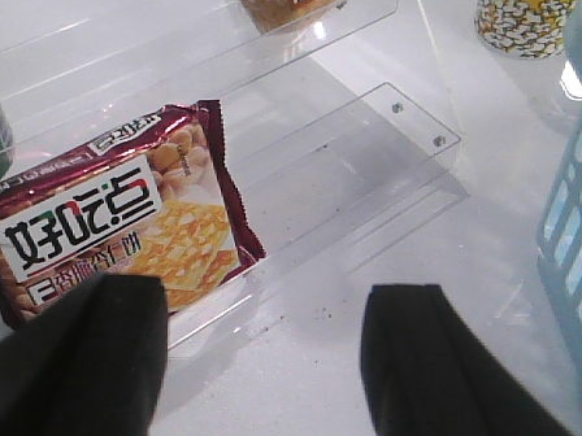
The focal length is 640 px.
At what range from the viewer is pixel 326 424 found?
1.197 ft

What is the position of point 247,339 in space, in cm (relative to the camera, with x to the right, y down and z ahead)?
(-2.7, 7.4, 39.4)

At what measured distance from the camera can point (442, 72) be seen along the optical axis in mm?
547

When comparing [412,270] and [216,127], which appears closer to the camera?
[216,127]

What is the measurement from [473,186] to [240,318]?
19.8 centimetres

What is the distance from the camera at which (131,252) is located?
1.104 feet

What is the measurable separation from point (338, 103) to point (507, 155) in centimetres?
13.8

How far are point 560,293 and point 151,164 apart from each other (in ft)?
0.844

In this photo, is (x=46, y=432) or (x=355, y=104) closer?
(x=46, y=432)

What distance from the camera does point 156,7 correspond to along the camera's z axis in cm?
59.4

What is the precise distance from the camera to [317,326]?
0.401 meters

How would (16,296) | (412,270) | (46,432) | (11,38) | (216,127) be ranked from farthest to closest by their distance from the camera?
(11,38), (412,270), (216,127), (16,296), (46,432)

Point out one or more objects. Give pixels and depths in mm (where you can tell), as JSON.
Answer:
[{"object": "clear shelf", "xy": [374, 152]}, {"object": "maroon cracker packet", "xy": [108, 223], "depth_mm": 319}]

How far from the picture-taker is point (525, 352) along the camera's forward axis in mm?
394

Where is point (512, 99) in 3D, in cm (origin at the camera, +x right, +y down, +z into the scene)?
(18.2, -9.8, 52.8)

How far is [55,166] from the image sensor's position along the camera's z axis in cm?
30.9

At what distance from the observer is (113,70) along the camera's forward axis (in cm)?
53.9

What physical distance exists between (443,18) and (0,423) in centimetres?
59.0
